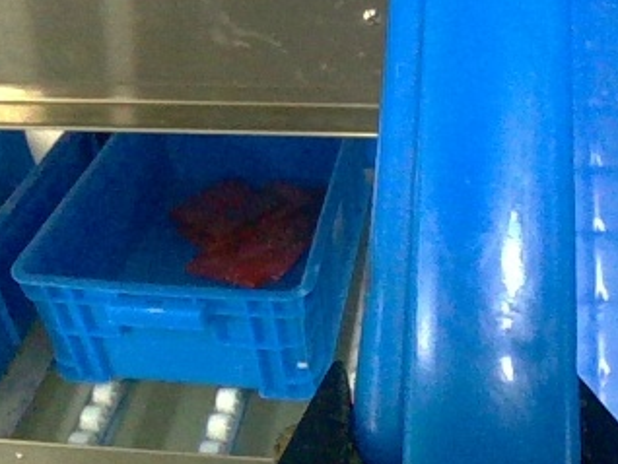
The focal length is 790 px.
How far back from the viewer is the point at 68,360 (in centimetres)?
92.7

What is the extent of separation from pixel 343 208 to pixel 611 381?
0.733 metres

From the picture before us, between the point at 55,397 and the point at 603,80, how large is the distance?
0.841 meters

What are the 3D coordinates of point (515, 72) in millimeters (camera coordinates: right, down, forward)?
(21, -16, 76)

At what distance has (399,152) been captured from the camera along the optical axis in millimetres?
80

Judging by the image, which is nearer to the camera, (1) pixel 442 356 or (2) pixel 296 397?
(1) pixel 442 356

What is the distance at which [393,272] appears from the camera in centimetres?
7.6

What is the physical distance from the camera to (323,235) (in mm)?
861

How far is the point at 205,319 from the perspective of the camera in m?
0.830

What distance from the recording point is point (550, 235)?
0.071 m

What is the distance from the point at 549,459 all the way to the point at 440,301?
0.65 inches

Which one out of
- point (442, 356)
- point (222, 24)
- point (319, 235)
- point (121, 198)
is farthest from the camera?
point (121, 198)

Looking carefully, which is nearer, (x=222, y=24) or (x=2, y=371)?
(x=222, y=24)

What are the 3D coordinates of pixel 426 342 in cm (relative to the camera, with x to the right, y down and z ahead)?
(1.1, 1.0, 7.1)

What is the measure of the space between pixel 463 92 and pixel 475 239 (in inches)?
0.60

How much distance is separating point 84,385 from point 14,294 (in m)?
0.138

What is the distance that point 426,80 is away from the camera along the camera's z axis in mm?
78

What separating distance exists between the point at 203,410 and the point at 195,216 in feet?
1.072

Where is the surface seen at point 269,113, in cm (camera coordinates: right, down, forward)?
(-2.2, -6.9, 45.5)

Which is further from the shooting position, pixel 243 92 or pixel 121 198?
pixel 121 198

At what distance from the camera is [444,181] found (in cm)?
7.4

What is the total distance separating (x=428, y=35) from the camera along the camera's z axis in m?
0.079

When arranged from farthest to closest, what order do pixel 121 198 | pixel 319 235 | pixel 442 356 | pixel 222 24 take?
pixel 121 198 → pixel 319 235 → pixel 222 24 → pixel 442 356
